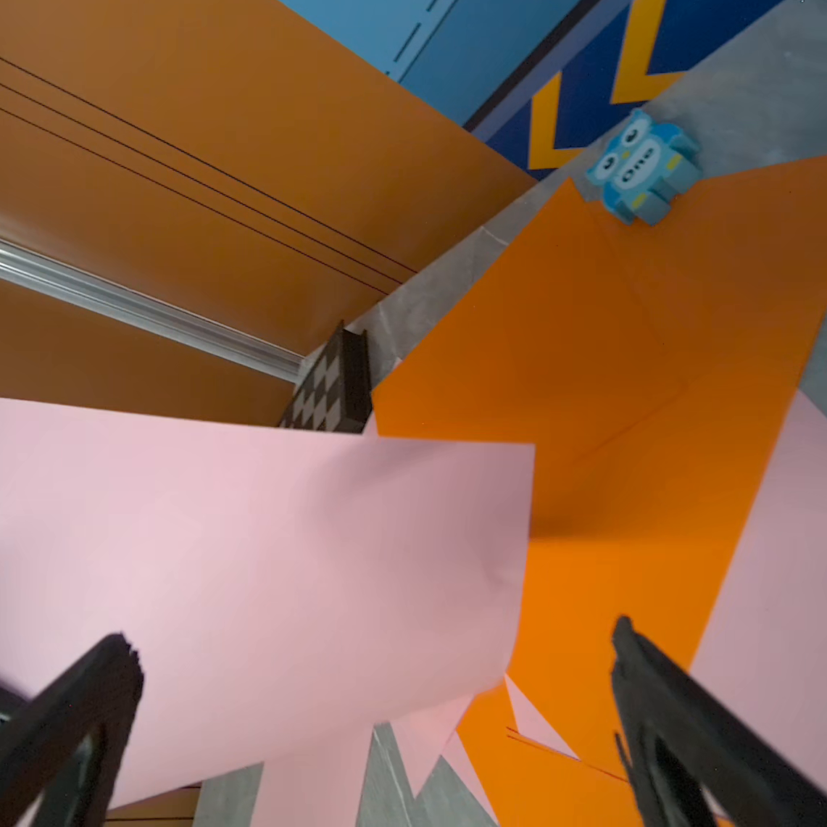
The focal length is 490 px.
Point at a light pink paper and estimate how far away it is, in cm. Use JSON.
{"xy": [302, 568], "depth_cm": 19.6}
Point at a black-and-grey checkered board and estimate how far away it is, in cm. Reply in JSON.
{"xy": [331, 405], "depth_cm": 60.7}
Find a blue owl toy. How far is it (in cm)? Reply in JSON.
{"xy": [645, 169], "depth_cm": 30.3}
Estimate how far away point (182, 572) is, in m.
0.180
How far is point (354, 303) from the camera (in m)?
0.727
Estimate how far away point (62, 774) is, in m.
0.080
